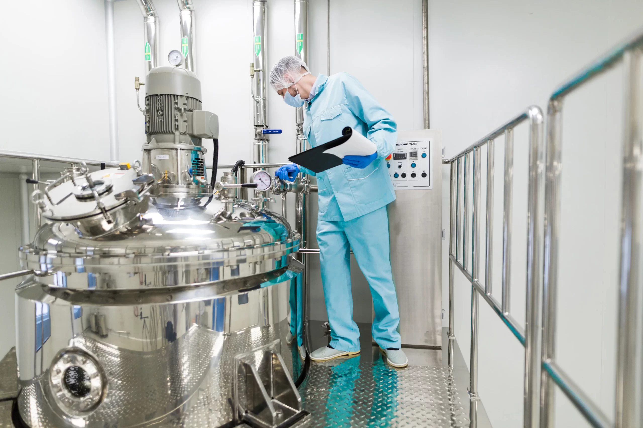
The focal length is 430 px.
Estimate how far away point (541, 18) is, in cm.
314.0
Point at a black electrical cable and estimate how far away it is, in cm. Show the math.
Location: (213, 169)
Opposite edges: (206, 206), (217, 139)
Apparent span = √((217 − 206)² + (206 − 139)²) = 68 px
Actual span ≈ 40.7 cm
Depth = focal length × actual span / apparent span = 430 × 40.7 / 68 = 257.4 cm
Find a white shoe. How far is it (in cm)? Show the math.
Location: (330, 353)
Opposite edges: (310, 355), (359, 352)
Apparent span = √((359 − 310)² + (355 − 352)²) = 49 px
Actual span ≈ 28.8 cm
Depth = focal length × actual span / apparent span = 430 × 28.8 / 49 = 252.7 cm
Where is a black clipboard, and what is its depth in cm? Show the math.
Location: (321, 157)
Opposite edges: (301, 165), (352, 135)
Apparent span = √((352 − 301)² + (165 − 135)²) = 59 px
Actual span ≈ 30.2 cm
Depth = focal length × actual span / apparent span = 430 × 30.2 / 59 = 220.1 cm
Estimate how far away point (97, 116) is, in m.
3.663
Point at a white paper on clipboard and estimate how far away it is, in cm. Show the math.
Location: (354, 147)
Opposite edges: (323, 151), (374, 143)
Apparent span = √((374 − 323)² + (151 − 143)²) = 52 px
Actual span ≈ 26.3 cm
Depth = focal length × actual span / apparent span = 430 × 26.3 / 52 = 217.5 cm
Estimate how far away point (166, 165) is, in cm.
231.2
